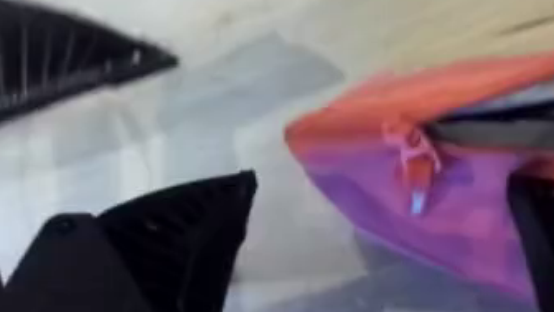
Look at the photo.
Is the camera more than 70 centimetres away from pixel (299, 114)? no
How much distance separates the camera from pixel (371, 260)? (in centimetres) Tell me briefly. Around 28.9 centimetres.
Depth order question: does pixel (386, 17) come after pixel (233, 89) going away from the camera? no
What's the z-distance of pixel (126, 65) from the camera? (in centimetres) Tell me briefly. Roughly 21.4 centimetres from the viewpoint.
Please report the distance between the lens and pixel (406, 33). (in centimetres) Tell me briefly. 28.5 centimetres.
